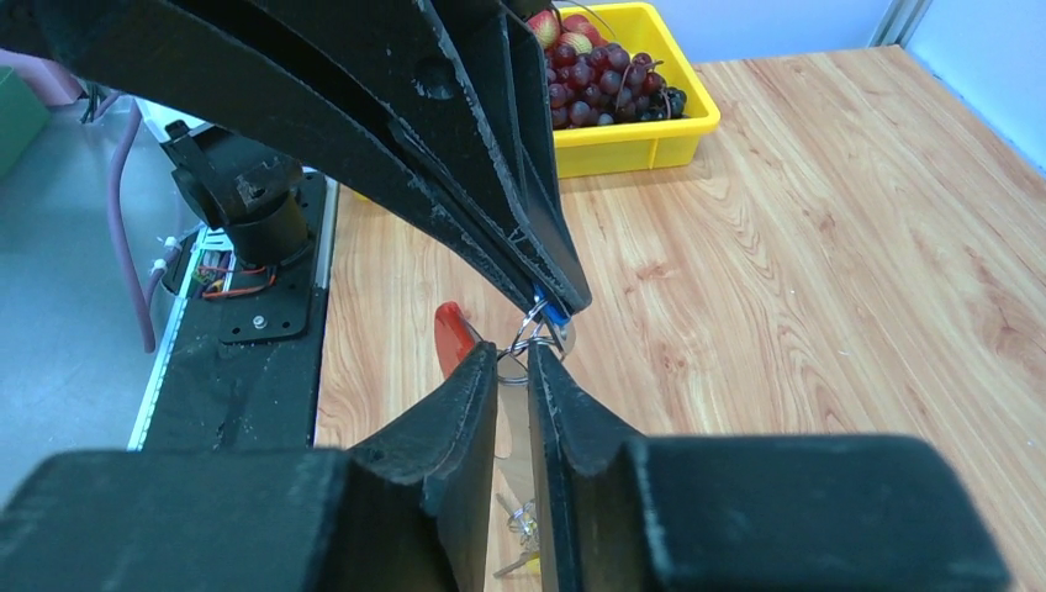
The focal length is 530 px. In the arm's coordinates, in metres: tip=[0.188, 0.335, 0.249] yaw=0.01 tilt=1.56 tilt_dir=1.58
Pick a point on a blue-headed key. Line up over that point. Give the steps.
Blue-headed key: at (558, 322)
Where the gripper would land: (508, 557)
Error right in the image: about 0.017 m
Error up in the image: about 0.006 m
Image right, in the arm's axes = (cos(yaw), sin(yaw)) = (cos(0.01), sin(0.01)) = (1.000, 0.010)
Image up, in the arm's axes = (-sin(yaw), cos(yaw)) = (-0.010, 1.000)
Move = error right * image right + error up * image up = 0.017 * (1.000, 0.010) + 0.006 * (-0.010, 1.000) = (0.017, 0.006) m
Goal = tip + move = (0.188, 0.335) + (0.017, 0.006) = (0.205, 0.341) m
Distance to move = sqrt(0.017^2 + 0.006^2) = 0.018 m
Lined up to begin with (within 0.02 m)? 0.018 < 0.02, so yes
